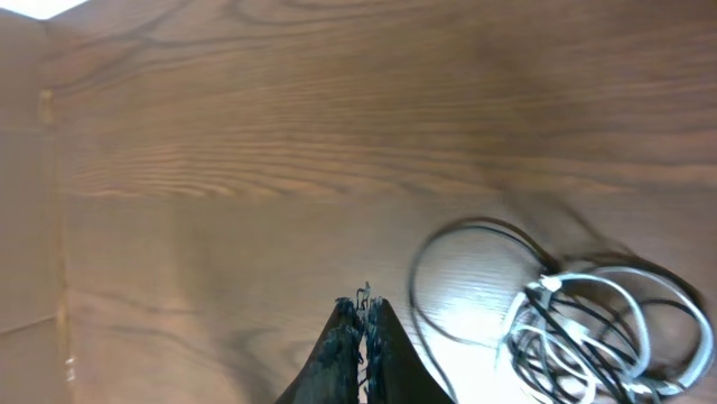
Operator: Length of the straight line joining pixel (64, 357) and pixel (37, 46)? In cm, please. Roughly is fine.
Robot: 64 cm
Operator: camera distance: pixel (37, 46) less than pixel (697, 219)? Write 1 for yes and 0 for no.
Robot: 0
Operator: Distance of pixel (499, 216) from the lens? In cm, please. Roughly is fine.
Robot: 35 cm
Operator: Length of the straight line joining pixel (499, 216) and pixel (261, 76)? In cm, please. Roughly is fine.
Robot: 34 cm
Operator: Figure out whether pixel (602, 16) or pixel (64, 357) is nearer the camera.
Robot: pixel (602, 16)
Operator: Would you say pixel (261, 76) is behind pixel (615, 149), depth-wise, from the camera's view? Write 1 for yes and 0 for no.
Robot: 1
